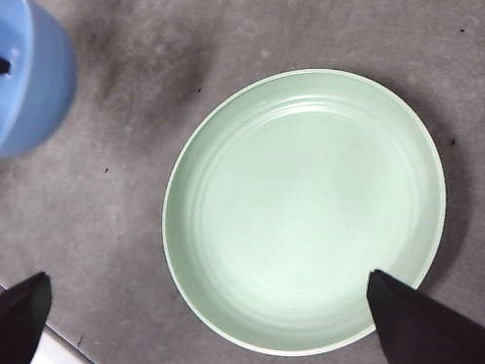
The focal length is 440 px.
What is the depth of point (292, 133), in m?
0.34
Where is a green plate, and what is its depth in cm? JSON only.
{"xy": [305, 187], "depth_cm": 32.2}
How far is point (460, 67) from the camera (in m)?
0.30
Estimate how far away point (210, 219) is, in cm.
35.1
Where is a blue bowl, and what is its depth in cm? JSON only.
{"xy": [8, 27], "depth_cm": 36.9}
